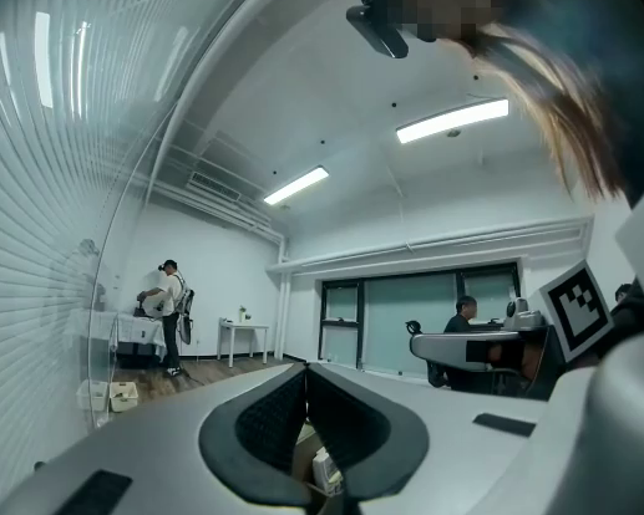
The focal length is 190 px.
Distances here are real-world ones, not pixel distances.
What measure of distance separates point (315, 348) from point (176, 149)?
459.8 centimetres

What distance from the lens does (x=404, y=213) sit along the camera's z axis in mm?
3197

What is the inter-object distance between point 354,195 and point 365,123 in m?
1.647

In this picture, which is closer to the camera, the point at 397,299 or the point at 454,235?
the point at 454,235

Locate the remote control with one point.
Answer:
(326, 469)

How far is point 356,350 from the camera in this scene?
3349 mm

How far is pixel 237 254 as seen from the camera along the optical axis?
150.39 inches

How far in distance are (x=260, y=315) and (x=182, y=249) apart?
2202mm

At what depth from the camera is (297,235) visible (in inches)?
181.29

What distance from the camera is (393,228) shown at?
325.3 centimetres

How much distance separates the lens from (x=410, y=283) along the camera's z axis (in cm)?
321.0

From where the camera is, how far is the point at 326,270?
3790 millimetres

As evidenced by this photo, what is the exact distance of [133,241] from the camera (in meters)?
2.246

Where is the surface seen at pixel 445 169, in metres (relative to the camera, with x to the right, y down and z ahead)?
(2.169, -1.564, 2.915)

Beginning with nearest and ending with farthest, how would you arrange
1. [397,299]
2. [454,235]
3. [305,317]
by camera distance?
[454,235]
[397,299]
[305,317]

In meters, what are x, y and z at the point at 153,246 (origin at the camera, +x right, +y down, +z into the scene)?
(-2.838, -0.241, 2.512)

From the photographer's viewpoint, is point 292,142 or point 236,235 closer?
point 292,142

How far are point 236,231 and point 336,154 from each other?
258.7 cm
